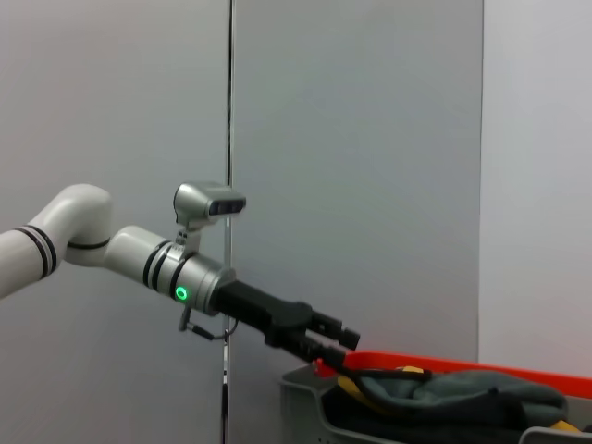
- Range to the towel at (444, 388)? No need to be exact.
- about 55 centimetres
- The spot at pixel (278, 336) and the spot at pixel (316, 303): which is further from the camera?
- the spot at pixel (316, 303)
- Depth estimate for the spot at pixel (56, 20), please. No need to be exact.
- about 75 centimetres
